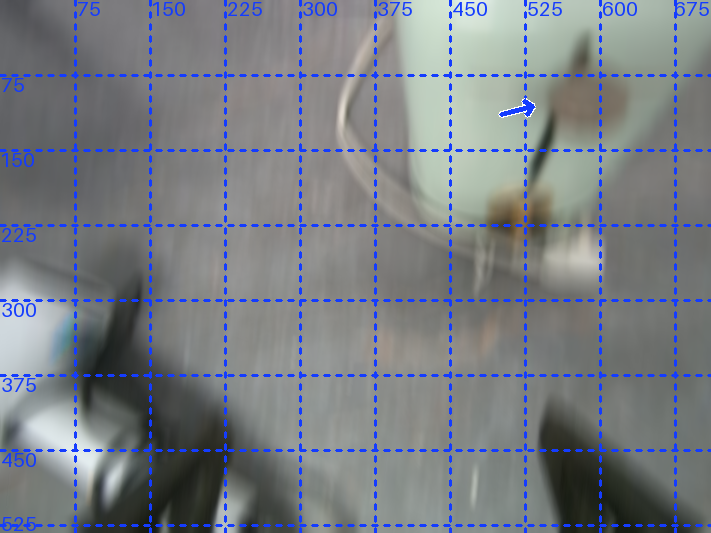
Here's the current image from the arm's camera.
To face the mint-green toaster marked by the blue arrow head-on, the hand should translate 5.7 centimetres to the right and 7.6 centimetres up.
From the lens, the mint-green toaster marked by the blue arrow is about 12.8 centimetres away.
